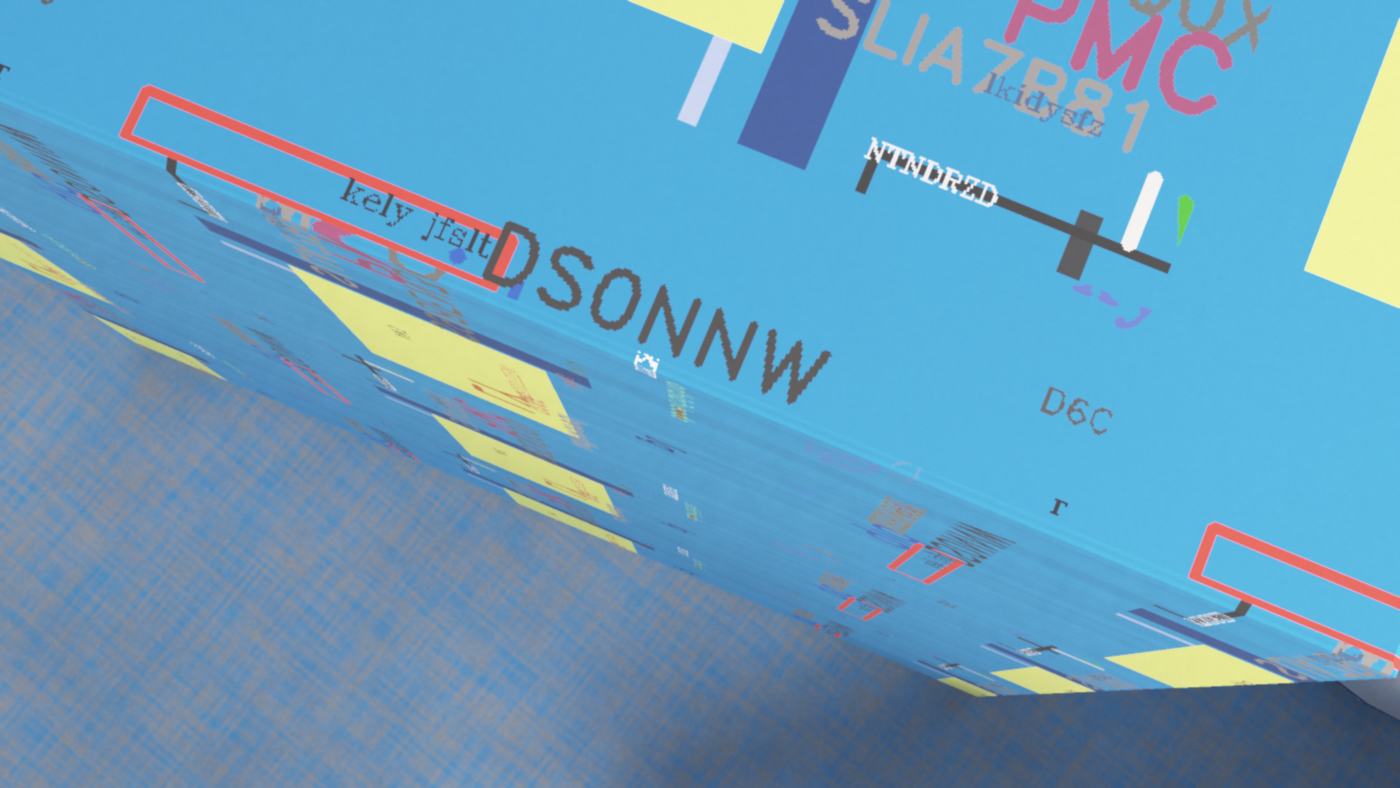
[request] How much farther into the scene does the spot at (340, 445) lie than the spot at (731, 306)?
[reply] Approx. 213 mm.
[request] How much farther into the scene does the spot at (10, 594) lie than the spot at (1181, 202)?
[reply] Approx. 209 mm.
[request] How much farther into the scene does the spot at (616, 535) lie than the spot at (1096, 661)?
[reply] Approx. 119 mm.
[request] How far is the spot at (1076, 659) from where the picture was taken?
[reply] Approx. 205 mm.
[request] What is the true 3D distance from the spot at (340, 445) to the spot at (1076, 659)?
[reply] Approx. 178 mm.
[request] how far is the spot at (1181, 202) from the spot at (10, 594) in real life
[reply] Approx. 267 mm.
